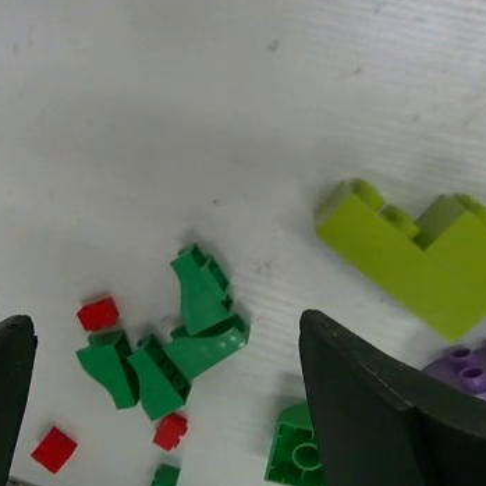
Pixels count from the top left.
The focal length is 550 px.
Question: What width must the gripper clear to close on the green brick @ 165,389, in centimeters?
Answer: 1.9 cm.

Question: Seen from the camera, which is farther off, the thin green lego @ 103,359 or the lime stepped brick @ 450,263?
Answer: The thin green lego.

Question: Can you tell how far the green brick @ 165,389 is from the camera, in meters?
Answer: 0.241 m.

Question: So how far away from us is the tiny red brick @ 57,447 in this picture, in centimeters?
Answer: 27.2 cm.

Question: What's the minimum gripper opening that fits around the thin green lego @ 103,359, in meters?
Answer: 0.019 m.

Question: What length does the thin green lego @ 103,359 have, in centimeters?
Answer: 3.4 cm.

